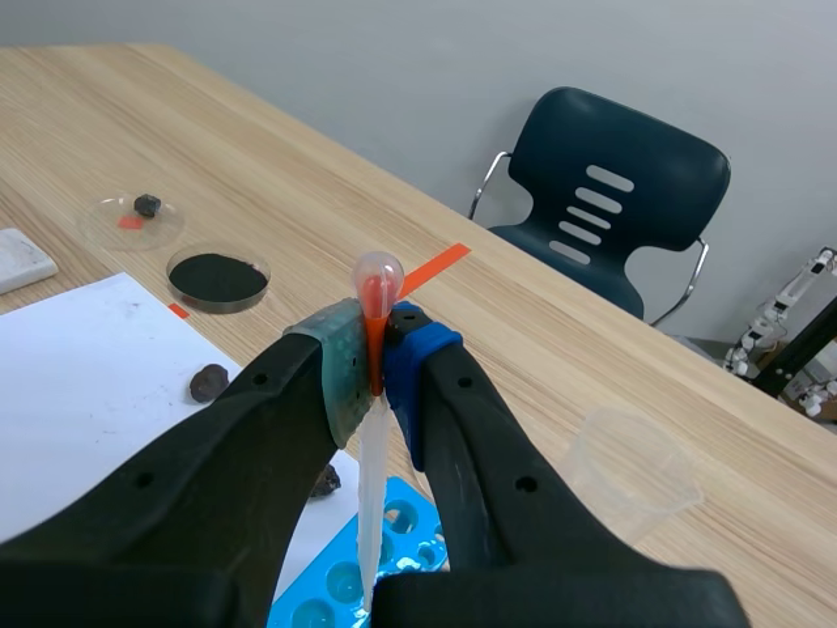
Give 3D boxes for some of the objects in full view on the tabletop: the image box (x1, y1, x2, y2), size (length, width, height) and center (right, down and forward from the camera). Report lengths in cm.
1. clear plastic cup: [557, 408, 702, 544], [8.0, 7.4, 9.5], [12.4, 12.4, 34.8] cm

